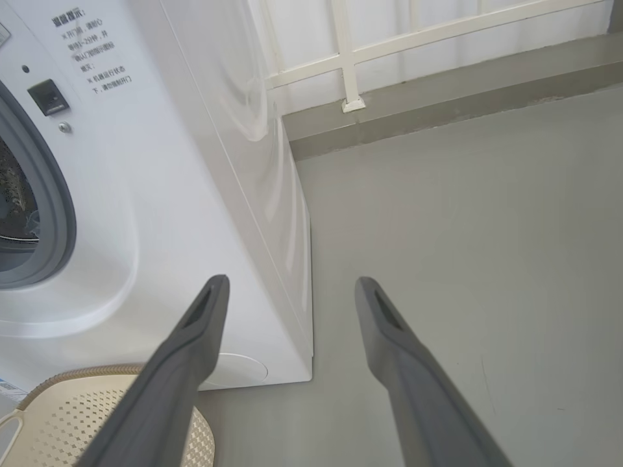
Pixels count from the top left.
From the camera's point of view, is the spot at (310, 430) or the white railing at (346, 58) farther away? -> The white railing at (346, 58)
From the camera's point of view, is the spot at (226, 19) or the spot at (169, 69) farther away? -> The spot at (226, 19)
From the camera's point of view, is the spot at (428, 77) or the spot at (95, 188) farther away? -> The spot at (428, 77)
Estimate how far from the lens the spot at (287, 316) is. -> Around 37.1 cm
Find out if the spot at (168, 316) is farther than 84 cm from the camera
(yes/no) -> No
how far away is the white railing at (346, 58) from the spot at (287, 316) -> Around 80.4 cm
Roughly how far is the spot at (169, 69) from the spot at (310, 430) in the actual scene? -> Around 43.7 cm
